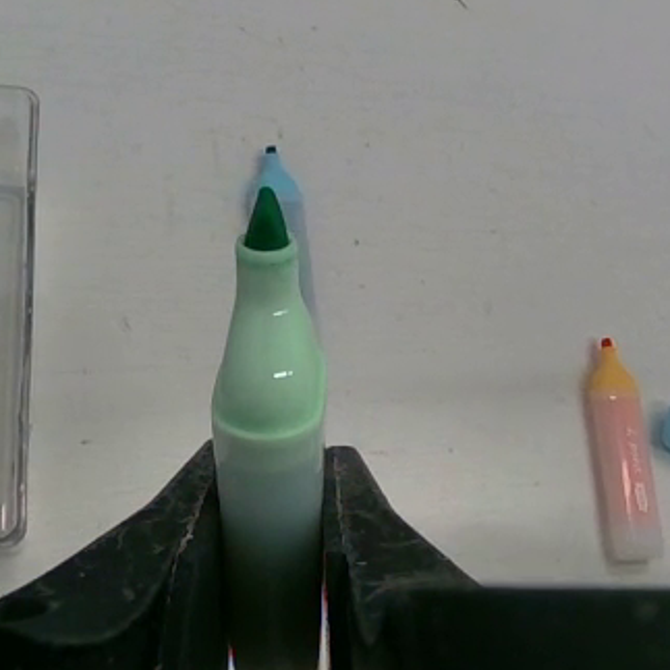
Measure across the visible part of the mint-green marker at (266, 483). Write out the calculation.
True span ≈ 1.4 cm
Edges: (218, 483), (322, 483)
Span in the image = 322 - 218 = 104 px
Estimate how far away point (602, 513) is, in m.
0.368
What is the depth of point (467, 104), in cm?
41.9
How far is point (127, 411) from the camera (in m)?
0.327
